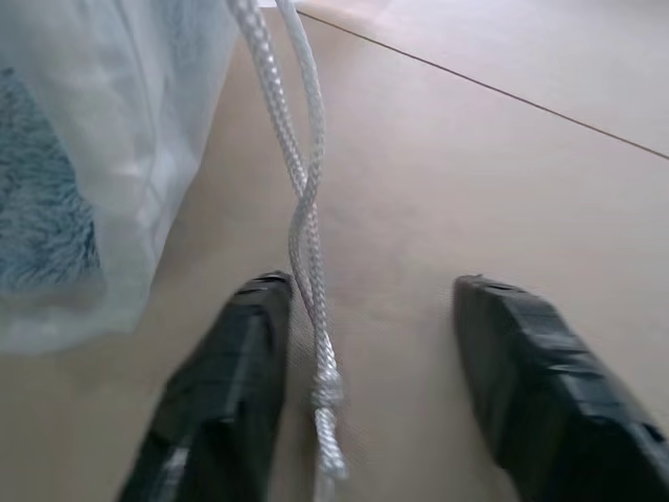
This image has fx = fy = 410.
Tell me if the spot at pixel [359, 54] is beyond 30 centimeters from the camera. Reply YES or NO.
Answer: NO
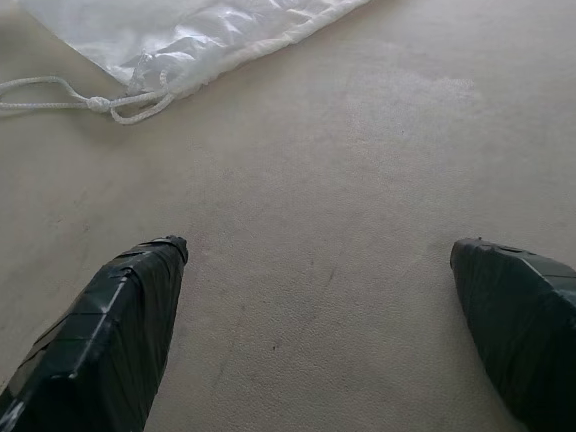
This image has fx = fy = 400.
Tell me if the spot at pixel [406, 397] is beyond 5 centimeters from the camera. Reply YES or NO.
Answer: YES
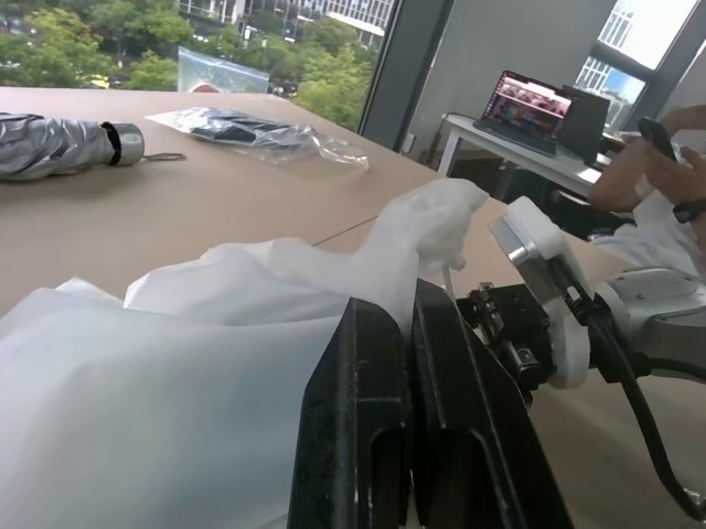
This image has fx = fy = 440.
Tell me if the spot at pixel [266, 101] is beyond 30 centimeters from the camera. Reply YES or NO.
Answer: YES
